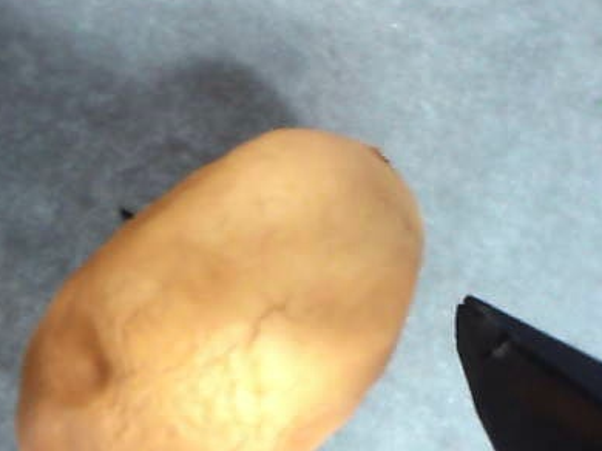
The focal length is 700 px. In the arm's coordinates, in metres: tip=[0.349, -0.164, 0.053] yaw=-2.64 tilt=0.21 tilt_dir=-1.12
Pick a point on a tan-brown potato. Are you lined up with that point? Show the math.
Tan-brown potato: at (227, 335)
Where the gripper would land: (222, 323)
Offset right in the picture ≈ 0.001 m
Offset up in the picture ≈ 0.003 m
Picture right, in the arm's axes = (cos(yaw), sin(yaw)) = (cos(-2.64), sin(-2.64)) = (-0.877, -0.481)
Picture up, in the arm's axes = (-sin(yaw), cos(yaw)) = (0.481, -0.877)
Move = offset right × picture right + offset up × picture up = 0.001 × (-0.877, -0.481) + 0.003 × (0.481, -0.877) = (0.001, -0.003) m
Goal = tip + move = (0.349, -0.164) + (0.001, -0.003) = (0.350, -0.167) m
Distance to move = √(0.001² + (-0.003)²) = 0.003 m
Lined up (within 0.02 m)? 0.003 < 0.02, so yes
